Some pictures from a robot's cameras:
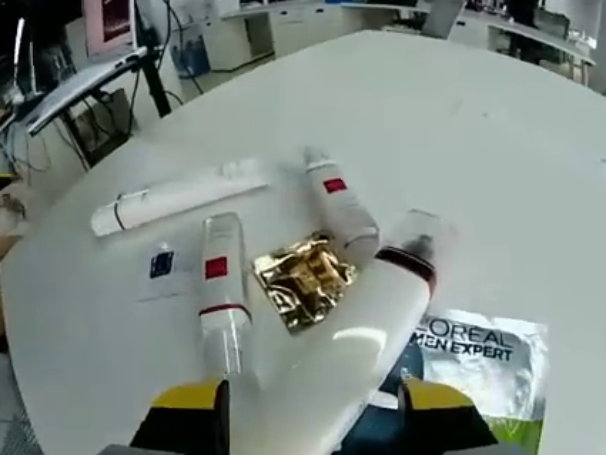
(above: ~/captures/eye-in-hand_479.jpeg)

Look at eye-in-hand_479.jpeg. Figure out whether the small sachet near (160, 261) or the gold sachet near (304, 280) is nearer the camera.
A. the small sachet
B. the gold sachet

B. the gold sachet

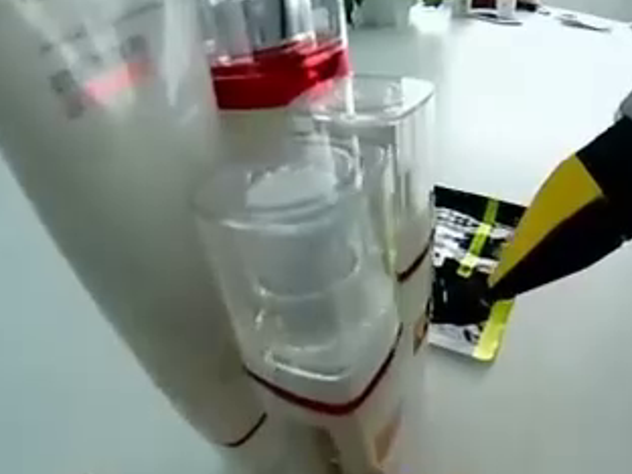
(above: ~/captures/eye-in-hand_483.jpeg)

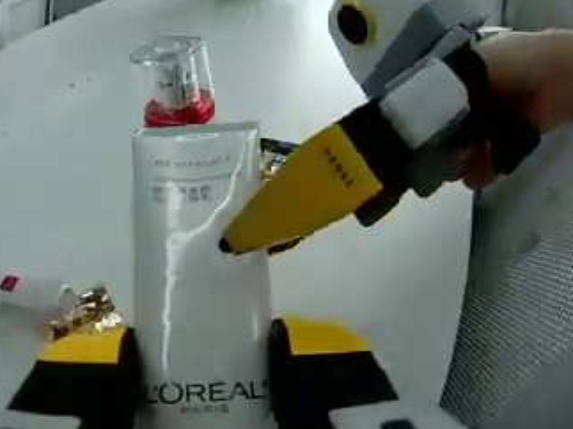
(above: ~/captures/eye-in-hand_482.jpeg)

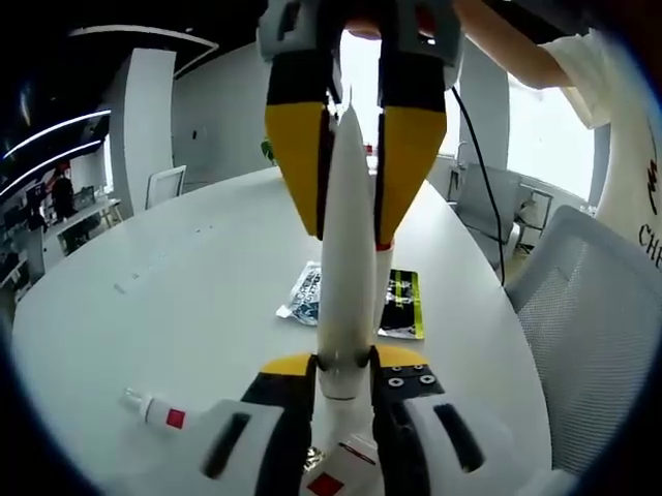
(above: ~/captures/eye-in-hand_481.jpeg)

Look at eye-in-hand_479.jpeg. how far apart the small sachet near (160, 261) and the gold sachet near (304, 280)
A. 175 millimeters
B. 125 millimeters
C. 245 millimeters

B. 125 millimeters

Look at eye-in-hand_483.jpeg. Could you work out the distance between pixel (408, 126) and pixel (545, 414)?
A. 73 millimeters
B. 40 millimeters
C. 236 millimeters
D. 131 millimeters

D. 131 millimeters

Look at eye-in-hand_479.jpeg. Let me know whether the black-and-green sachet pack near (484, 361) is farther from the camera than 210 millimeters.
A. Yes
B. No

B. No

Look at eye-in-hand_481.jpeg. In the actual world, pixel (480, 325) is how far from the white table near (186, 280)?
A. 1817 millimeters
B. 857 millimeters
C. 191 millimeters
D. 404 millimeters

D. 404 millimeters

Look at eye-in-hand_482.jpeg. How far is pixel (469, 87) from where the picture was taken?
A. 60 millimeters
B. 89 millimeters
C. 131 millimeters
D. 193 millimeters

C. 131 millimeters

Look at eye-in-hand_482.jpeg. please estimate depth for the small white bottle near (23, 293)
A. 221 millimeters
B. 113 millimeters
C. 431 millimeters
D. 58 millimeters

A. 221 millimeters

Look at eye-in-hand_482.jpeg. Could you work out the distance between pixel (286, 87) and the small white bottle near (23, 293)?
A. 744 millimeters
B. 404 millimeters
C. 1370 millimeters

B. 404 millimeters

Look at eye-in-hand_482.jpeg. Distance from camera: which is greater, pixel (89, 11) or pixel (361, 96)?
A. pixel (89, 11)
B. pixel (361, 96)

A. pixel (89, 11)

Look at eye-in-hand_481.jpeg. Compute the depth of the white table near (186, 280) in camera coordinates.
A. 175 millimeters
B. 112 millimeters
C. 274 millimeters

C. 274 millimeters

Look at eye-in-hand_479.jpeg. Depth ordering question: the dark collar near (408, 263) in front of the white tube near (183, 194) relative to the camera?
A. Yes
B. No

A. Yes

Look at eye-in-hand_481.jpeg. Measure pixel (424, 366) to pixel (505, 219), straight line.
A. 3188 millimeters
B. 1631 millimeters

B. 1631 millimeters

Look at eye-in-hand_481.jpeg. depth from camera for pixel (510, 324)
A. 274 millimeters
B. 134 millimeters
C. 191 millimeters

C. 191 millimeters

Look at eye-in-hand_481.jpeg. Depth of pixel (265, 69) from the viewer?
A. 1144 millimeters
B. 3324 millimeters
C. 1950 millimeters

C. 1950 millimeters

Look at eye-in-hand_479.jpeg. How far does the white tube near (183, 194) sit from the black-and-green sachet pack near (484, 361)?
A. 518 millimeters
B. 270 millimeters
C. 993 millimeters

B. 270 millimeters

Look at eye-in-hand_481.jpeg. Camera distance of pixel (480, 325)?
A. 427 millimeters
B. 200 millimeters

B. 200 millimeters

